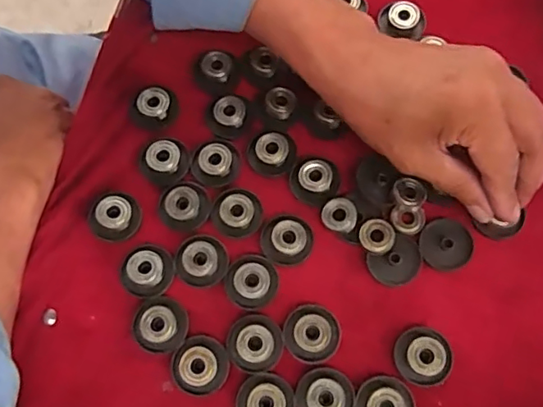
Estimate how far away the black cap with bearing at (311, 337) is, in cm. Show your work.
Edges: (311, 303), (311, 363)
Actual size ~ 3.5 cm
Apparent size = 363 - 303 = 60 px
Focal length ~ 560 px
Depth = focal length * actual size / apparent size = 560 * 3.5 / 60 = 32.7 cm
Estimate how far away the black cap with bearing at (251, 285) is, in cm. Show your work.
Edges: (251, 254), (251, 309)
Actual size ~ 3.4 cm
Apparent size = 309 - 254 = 55 px
Depth = focal length * actual size / apparent size = 560 * 3.4 / 55 = 34.6 cm
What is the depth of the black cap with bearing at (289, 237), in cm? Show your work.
Edges: (259, 240), (313, 240)
Actual size ~ 3.3 cm
Apparent size = 313 - 259 = 54 px
Depth = focal length * actual size / apparent size = 560 * 3.3 / 54 = 34.2 cm
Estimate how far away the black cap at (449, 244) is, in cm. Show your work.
Edges: (418, 244), (473, 244)
Actual size ~ 3.4 cm
Apparent size = 473 - 418 = 55 px
Depth = focal length * actual size / apparent size = 560 * 3.4 / 55 = 34.6 cm
